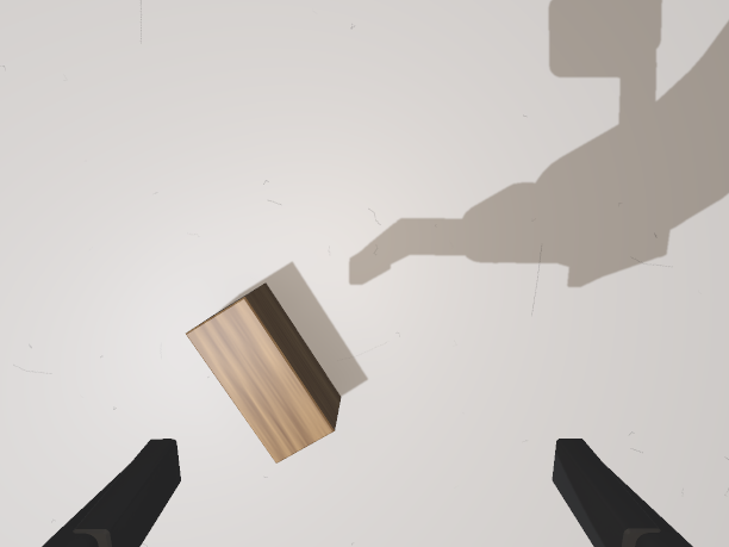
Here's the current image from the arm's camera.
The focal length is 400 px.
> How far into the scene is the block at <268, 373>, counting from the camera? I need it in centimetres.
Roughly 18.7 centimetres
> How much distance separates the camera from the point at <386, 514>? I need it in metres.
Roughly 0.237 metres
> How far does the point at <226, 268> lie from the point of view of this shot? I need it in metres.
Roughly 0.217 metres
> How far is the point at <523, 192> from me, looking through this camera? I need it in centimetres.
Roughly 20.6 centimetres
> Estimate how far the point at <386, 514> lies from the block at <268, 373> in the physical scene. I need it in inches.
Roughly 4.8 inches
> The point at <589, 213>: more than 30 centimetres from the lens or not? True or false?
False
